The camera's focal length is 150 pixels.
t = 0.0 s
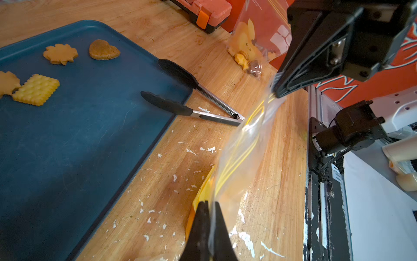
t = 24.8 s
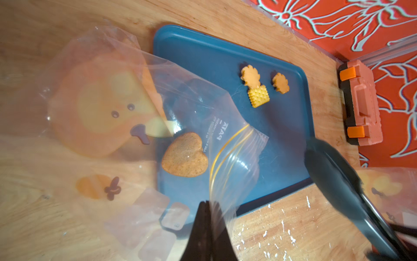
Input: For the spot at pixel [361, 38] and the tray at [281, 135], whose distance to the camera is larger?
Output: the spot at pixel [361, 38]
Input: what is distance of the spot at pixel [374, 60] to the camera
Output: 22.6in
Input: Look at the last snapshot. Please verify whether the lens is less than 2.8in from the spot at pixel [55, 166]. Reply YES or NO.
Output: NO
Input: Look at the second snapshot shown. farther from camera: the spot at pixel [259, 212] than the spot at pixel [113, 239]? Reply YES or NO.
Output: YES
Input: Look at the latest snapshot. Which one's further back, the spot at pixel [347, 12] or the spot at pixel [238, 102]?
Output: the spot at pixel [347, 12]
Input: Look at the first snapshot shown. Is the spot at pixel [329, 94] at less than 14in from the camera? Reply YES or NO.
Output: NO
